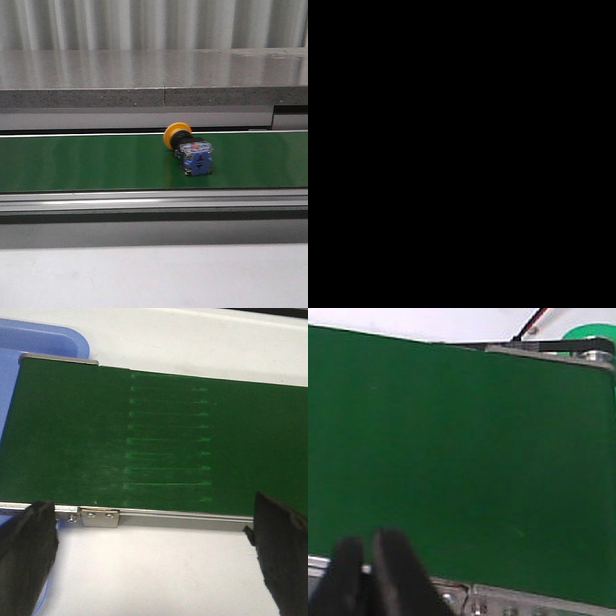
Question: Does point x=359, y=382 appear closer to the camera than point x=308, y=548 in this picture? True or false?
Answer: False.

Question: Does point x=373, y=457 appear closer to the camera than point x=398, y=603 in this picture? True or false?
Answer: False.

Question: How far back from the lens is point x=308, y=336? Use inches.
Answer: 15.3 inches.

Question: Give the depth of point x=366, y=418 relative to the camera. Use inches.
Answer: 14.4 inches.

